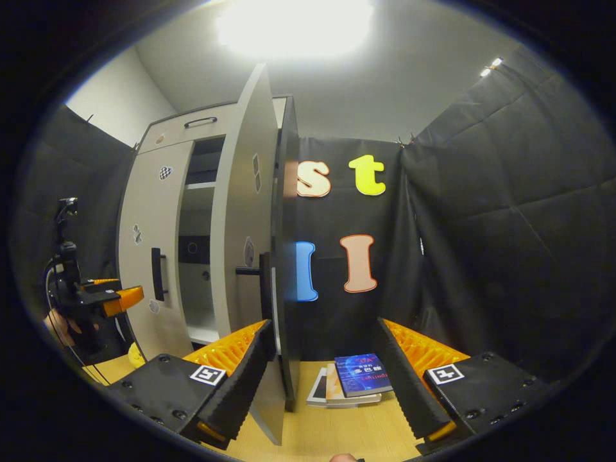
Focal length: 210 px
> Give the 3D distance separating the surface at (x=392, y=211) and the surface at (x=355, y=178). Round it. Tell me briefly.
It's about 11 in.
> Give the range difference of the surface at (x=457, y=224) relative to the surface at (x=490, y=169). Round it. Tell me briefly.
8 in behind.
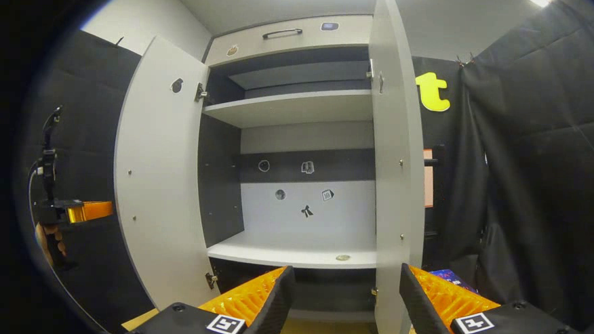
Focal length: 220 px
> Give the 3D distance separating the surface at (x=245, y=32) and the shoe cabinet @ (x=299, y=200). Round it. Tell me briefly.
It's about 24 in.
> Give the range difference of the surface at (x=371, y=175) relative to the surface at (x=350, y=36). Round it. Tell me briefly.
10 in behind.
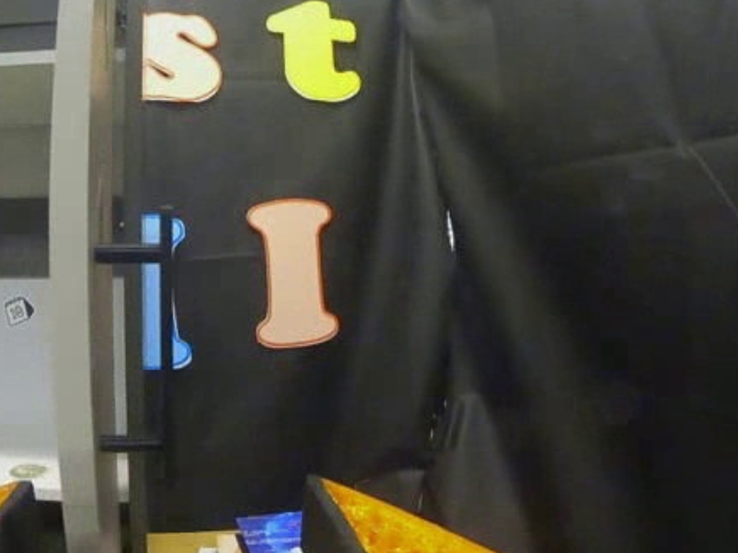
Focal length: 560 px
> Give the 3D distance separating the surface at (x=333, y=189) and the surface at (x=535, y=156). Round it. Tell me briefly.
It's about 16 in.
